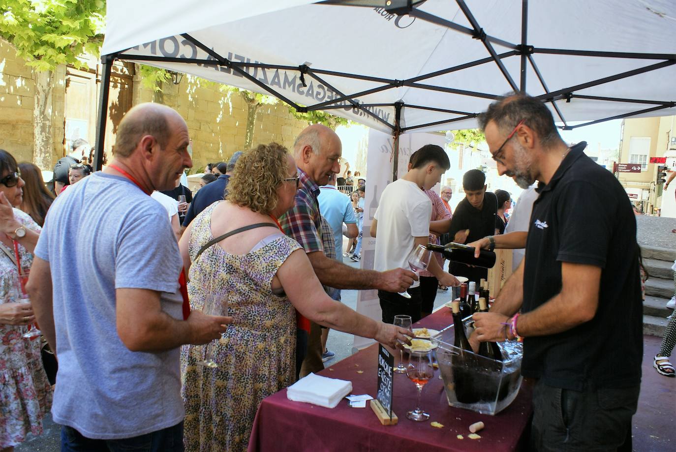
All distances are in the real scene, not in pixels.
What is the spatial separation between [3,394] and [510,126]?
9.05 ft

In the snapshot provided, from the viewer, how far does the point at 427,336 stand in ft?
7.88

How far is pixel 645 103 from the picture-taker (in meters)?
4.68

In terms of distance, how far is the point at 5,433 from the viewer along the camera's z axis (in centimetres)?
254

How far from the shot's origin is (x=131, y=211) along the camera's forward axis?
4.75 ft

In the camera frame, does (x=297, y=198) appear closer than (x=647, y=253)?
Yes

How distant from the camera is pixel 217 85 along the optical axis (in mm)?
16062

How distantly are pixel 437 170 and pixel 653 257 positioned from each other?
5.47 m

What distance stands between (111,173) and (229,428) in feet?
4.18

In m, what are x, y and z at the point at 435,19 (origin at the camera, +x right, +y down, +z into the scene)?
(0.57, -1.21, 2.90)

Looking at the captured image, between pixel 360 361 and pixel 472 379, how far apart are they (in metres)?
0.70

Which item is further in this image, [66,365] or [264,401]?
[264,401]

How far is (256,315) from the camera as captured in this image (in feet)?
7.03

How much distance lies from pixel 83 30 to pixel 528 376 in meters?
9.66

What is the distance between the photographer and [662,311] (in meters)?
6.11

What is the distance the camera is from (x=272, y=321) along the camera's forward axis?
2176 millimetres

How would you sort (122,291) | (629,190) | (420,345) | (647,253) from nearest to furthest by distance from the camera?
(122,291)
(420,345)
(647,253)
(629,190)

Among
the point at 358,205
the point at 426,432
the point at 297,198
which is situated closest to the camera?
the point at 426,432

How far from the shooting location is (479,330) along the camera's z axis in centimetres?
182

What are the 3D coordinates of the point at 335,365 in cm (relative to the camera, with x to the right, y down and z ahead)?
(-1, 68, 240)

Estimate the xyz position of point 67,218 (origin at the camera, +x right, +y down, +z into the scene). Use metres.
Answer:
(-0.84, -0.02, 1.54)

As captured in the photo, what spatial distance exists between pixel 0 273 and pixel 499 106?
2534 mm

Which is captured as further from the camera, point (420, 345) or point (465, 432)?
point (420, 345)
